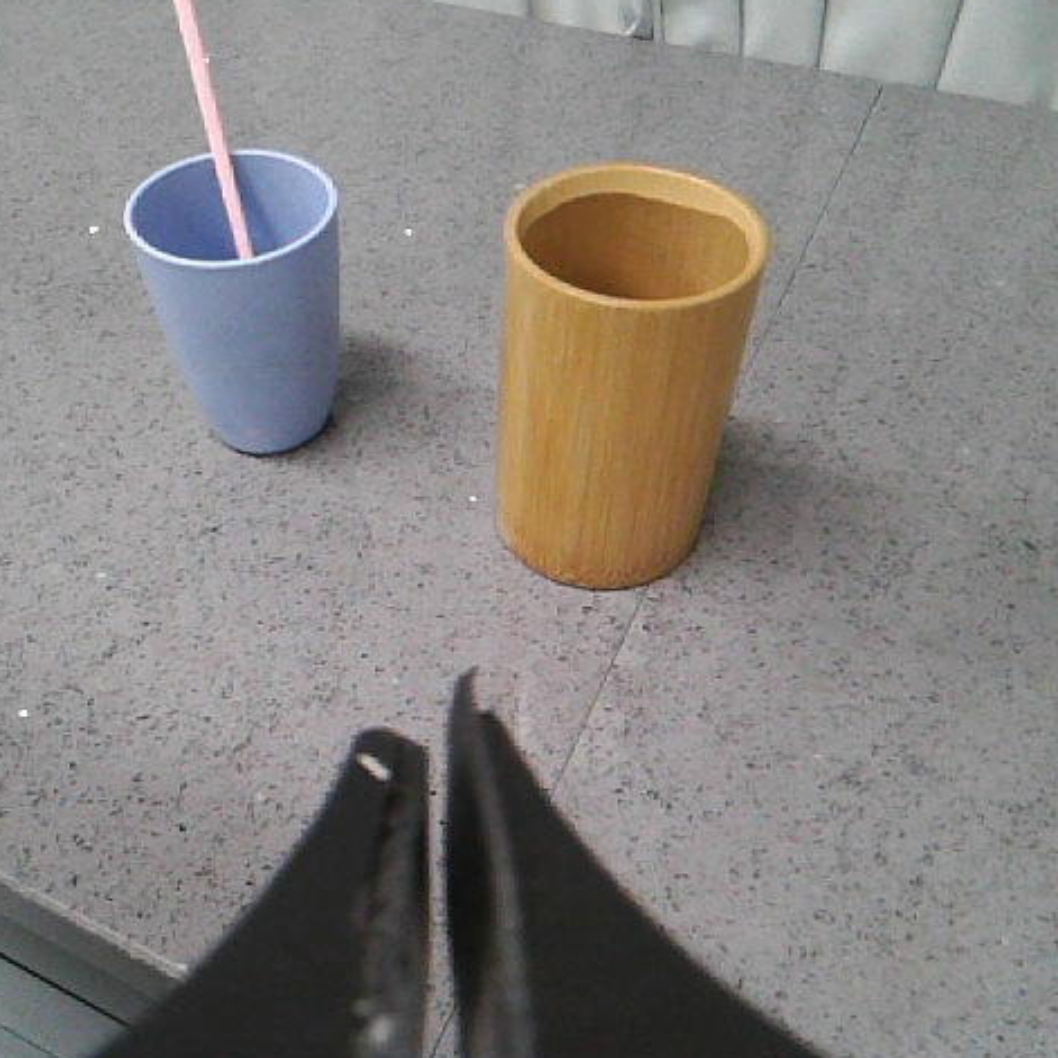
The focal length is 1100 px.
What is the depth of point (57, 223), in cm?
60.4
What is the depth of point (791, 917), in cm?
33.0
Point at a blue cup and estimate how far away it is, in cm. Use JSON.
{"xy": [250, 326], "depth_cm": 40.6}
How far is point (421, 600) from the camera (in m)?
0.415
